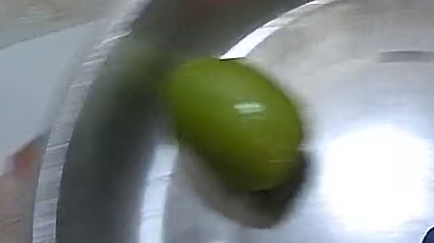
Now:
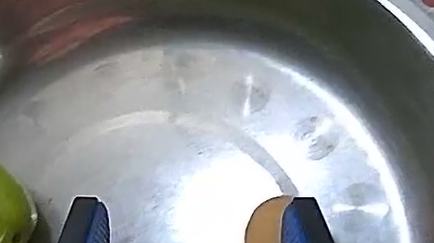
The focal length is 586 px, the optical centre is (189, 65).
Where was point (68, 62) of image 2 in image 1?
out of view
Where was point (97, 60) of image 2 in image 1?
out of view
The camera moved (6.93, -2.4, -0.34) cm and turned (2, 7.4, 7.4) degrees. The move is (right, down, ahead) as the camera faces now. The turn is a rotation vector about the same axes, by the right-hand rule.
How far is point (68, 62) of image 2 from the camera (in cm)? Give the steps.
Match in image 1: out of view, so can't triangulate
Estimated depth ≈ 23.0 cm
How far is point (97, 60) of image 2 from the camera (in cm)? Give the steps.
Match in image 1: out of view, so can't triangulate
Estimated depth ≈ 22.9 cm
